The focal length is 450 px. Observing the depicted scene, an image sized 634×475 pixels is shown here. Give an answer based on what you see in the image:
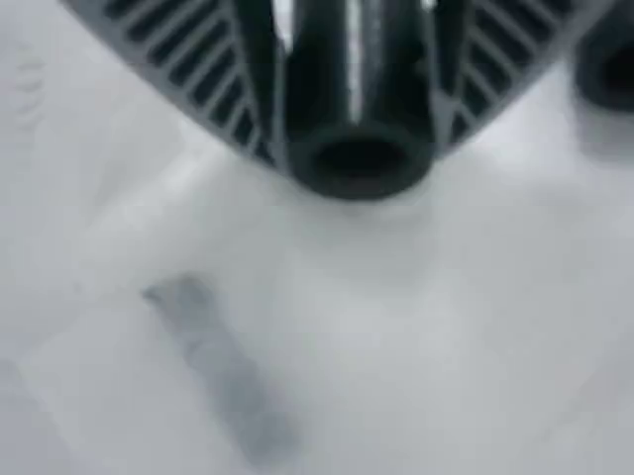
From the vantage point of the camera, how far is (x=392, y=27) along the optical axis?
0.300 ft

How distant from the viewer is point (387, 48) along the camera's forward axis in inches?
3.59

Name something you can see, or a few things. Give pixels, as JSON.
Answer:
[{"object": "black sleeve", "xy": [359, 99]}]

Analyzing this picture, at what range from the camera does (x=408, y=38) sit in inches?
3.62

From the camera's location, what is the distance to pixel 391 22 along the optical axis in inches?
3.60

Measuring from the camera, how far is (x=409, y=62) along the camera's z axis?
3.62 inches

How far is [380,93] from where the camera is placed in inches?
3.57
